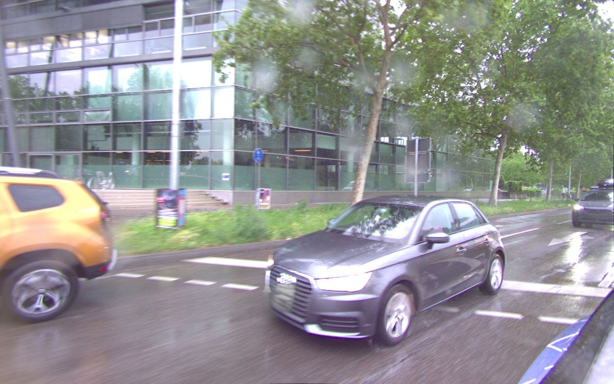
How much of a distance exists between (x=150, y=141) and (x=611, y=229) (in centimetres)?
4402

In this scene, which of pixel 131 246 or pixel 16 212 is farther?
pixel 131 246

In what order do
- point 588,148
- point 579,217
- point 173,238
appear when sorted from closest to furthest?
point 173,238 < point 579,217 < point 588,148

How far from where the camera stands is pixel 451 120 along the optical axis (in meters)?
22.5

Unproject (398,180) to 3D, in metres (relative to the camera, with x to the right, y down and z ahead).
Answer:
(9.24, -0.74, 30.67)

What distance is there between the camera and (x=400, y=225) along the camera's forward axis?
16.6 feet

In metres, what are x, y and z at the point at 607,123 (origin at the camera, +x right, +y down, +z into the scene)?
(28.11, -5.73, 29.28)

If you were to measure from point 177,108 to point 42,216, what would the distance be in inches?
181

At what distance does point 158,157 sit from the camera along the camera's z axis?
163ft

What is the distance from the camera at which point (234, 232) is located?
7.78m

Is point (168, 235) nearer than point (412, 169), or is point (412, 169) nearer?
point (168, 235)

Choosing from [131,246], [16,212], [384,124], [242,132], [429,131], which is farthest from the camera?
[384,124]

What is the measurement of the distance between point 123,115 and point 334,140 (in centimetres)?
2608

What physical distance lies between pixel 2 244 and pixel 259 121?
1824cm

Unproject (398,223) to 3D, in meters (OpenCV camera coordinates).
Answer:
(1.52, 0.54, 5.06)

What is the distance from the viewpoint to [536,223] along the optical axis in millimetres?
14155

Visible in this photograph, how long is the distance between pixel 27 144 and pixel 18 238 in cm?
2755

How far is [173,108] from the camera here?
7.60 meters

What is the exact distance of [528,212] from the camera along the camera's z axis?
2162cm

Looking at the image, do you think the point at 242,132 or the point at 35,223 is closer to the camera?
the point at 35,223

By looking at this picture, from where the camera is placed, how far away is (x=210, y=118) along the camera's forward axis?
797 inches

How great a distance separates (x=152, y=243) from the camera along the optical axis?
6662 mm

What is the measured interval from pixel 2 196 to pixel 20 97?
120 ft
